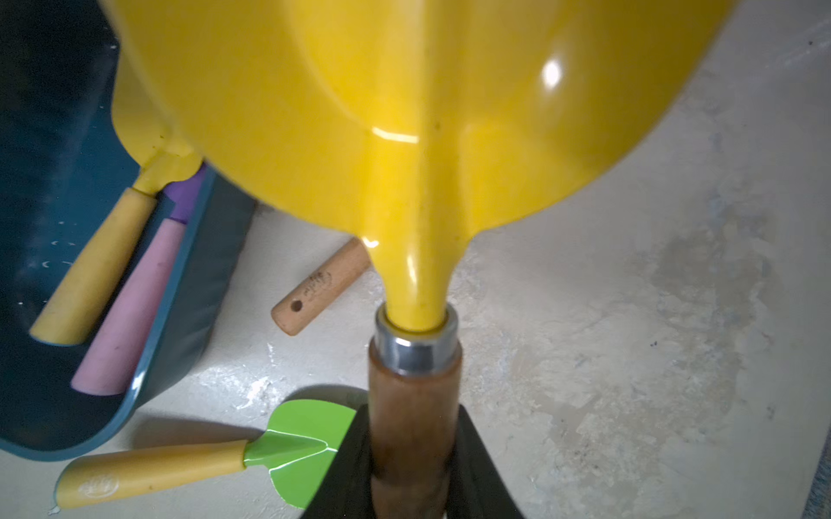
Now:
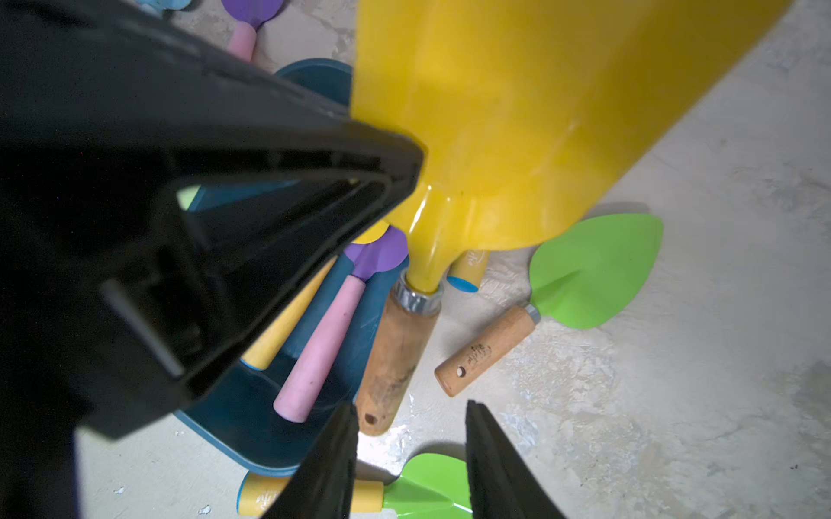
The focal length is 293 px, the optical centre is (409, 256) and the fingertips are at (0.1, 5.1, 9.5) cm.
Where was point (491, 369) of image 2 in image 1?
[346, 300]
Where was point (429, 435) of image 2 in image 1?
[296, 382]
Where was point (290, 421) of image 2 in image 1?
[93, 396]
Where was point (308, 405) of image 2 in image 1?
[117, 373]
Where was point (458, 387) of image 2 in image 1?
[296, 324]
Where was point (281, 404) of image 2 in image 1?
[78, 378]
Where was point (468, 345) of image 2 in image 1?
[309, 275]
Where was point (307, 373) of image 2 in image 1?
[112, 338]
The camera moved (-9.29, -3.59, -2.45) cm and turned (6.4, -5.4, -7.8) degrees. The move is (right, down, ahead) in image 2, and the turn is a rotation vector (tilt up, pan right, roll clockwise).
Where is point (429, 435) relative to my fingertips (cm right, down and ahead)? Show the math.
Match in image 1: (296, 382)
Lens distortion: small
Corrected for the turn = (296, 382) rotated by (-6.4, 5.4, 7.8) degrees = (303, 402)
Disparity in x = 303 − 429 = -126 px
Pixels from centre = 303 − 409 = -106 px
Depth = (focal length × move right − pixels from centre × move ahead) ÷ disparity = (293 × (-9.29) − (-106) × (-2.45)) ÷ (-126) = (-2721.97 − 259.7) ÷ (-126) = -2981.67 ÷ (-126) = 23.7 cm
Right of the camera ≈ 1.6 cm
Down from the camera ≈ 13.5 cm
Offset = (right, down, depth) − fingertips = (1.6, 13.5, 23.7) − (0.1, 5.1, 9.5) = (1.5, 8.4, 14.2) cm
Between the fingers? no
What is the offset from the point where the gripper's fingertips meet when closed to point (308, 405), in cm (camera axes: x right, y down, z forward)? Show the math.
Match in image 1: (117, 373)
Lens distortion: small
Corrected for the turn = (117, 373) rotated by (-6.4, 5.4, 7.8) degrees = (143, 362)
Disparity in x = 143 − 308 = -165 px
Pixels from centre = 143 − 409 = -266 px
Depth = (focal length × move right − pixels from centre × move ahead) ÷ disparity = (293 × (-9.29) − (-266) × (-2.45)) ÷ (-165) = (-2721.97 − 651.7) ÷ (-165) = -3373.67 ÷ (-165) = 20.4 cm
Right of the camera ≈ -7.1 cm
Down from the camera ≈ 9.7 cm
Offset = (right, down, depth) − fingertips = (-7.1, 9.7, 20.4) − (0.1, 5.1, 9.5) = (-7.2, 4.6, 10.9) cm
Between the fingers? no
